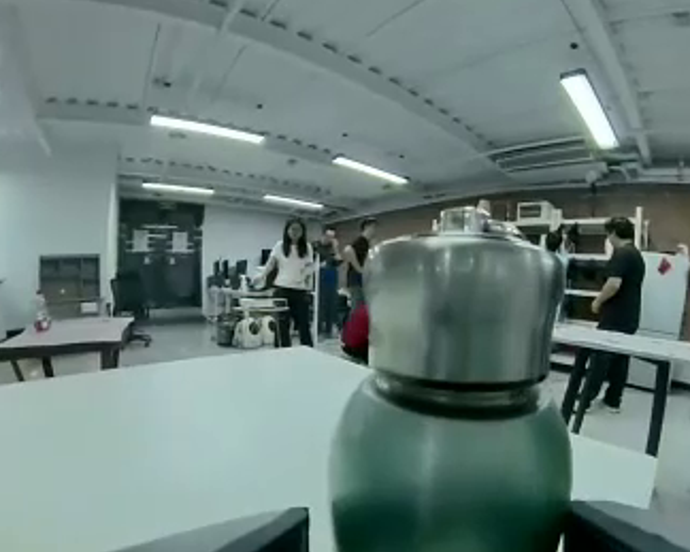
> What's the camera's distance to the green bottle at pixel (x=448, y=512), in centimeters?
around 4.7 centimeters
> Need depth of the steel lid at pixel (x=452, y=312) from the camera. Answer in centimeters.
around 6.0 centimeters
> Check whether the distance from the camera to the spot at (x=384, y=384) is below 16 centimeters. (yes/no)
yes
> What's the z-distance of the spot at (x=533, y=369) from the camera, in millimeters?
around 72 millimeters
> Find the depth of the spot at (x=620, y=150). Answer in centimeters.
around 286.9 centimeters
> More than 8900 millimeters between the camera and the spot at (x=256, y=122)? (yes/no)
no
